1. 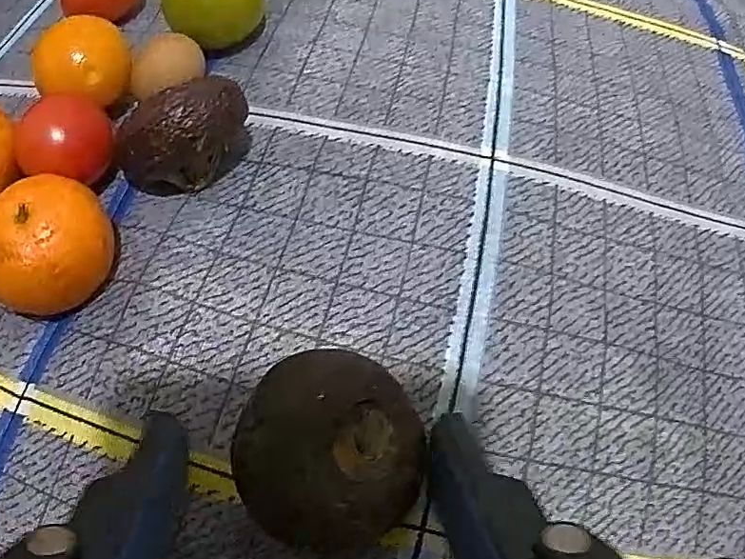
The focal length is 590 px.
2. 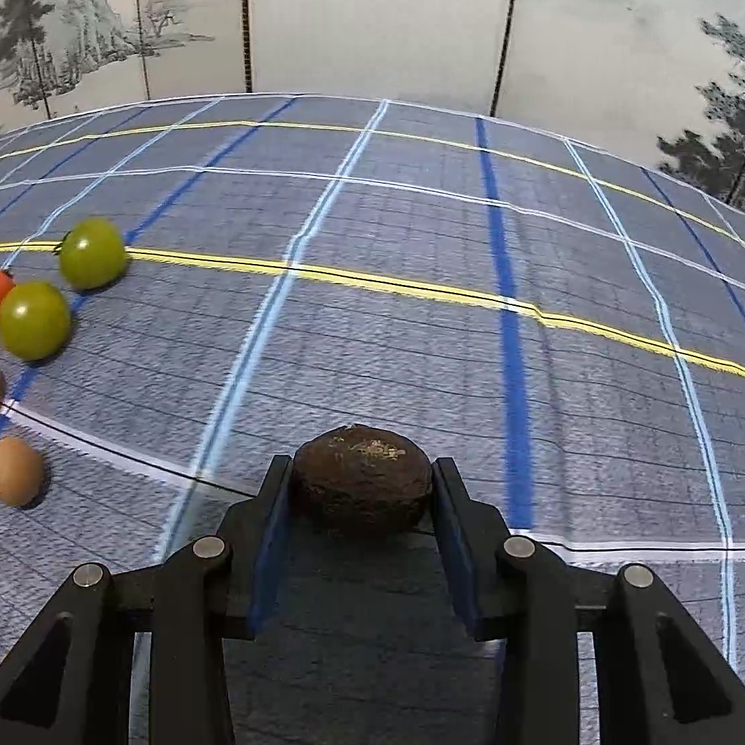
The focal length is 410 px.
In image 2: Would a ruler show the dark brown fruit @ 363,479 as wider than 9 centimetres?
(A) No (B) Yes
A
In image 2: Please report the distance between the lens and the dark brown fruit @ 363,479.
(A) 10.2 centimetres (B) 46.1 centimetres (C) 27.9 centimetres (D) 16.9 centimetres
A
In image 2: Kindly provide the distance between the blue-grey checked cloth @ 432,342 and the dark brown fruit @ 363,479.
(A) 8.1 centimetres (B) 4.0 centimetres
A
